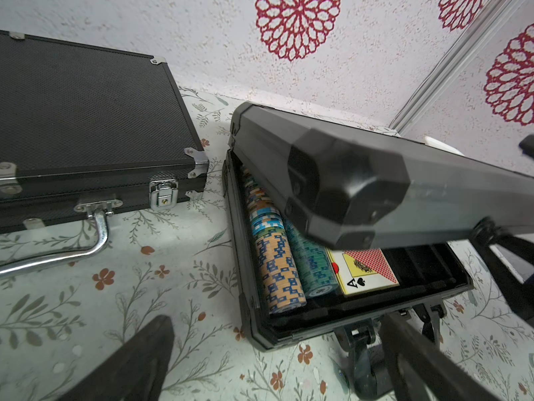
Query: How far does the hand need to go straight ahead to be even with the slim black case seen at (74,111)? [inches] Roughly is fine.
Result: About 6 inches
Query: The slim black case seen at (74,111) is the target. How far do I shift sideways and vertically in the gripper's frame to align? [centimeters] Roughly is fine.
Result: Left 20 centimeters; up 6 centimeters
